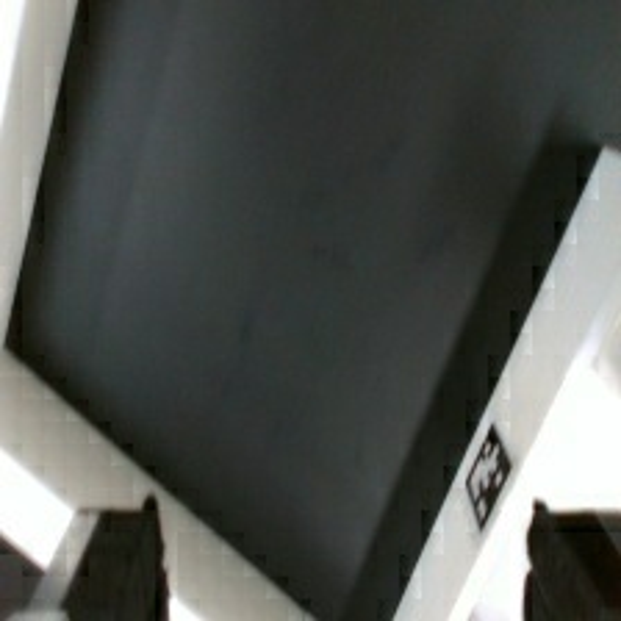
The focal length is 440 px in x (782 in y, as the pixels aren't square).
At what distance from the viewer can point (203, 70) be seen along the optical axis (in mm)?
165

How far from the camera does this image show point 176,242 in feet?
0.584

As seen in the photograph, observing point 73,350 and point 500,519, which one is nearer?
point 500,519

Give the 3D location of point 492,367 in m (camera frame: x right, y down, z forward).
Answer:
(0.075, 0.015, 0.185)

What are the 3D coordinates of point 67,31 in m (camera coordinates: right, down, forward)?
(-0.091, -0.057, 0.162)

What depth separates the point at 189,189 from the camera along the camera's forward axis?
17.4 cm

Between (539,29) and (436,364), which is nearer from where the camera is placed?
(539,29)

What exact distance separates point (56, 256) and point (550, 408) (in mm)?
193

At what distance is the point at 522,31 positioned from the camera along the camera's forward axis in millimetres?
161

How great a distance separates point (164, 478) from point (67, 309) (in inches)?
2.27

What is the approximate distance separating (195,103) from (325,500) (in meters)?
0.111

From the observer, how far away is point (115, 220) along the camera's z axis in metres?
0.177

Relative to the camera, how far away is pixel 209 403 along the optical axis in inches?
7.53

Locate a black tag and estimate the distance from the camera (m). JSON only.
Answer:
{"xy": [489, 472], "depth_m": 0.176}

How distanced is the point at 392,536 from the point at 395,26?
12.5 centimetres

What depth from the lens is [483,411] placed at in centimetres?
18.9

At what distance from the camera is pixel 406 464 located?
0.639 feet
